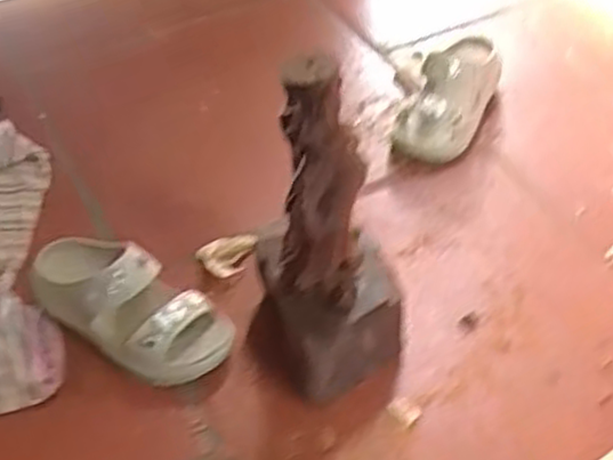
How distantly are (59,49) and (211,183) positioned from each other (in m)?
0.352

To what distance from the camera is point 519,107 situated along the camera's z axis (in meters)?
1.187

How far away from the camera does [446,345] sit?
89.2 centimetres

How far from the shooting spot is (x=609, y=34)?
4.398 ft

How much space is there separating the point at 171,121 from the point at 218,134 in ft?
0.280

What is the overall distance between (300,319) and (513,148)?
0.461 metres

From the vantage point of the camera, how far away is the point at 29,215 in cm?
103.3

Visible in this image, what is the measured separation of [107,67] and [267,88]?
0.277m

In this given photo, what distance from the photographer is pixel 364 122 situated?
1183mm

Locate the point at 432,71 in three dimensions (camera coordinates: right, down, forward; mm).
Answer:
(175, -220, 1115)

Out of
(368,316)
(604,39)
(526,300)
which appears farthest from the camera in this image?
(604,39)

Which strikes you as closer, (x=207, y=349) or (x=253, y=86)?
(x=207, y=349)

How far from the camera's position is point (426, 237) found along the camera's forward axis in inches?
39.81

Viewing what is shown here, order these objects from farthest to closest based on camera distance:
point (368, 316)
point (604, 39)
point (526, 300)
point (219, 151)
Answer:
point (219, 151) → point (604, 39) → point (526, 300) → point (368, 316)

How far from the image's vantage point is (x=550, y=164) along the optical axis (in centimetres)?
109.6

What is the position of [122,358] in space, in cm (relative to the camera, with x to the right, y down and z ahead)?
(-19.5, 13.7, 86.2)

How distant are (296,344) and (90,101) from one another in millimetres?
751

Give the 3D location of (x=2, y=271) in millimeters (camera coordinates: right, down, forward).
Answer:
(-357, 48, 957)

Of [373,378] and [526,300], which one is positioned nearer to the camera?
[373,378]

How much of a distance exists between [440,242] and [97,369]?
0.434 metres

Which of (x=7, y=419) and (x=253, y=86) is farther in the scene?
(x=253, y=86)

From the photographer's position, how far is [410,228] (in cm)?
101.7

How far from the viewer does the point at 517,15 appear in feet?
4.606
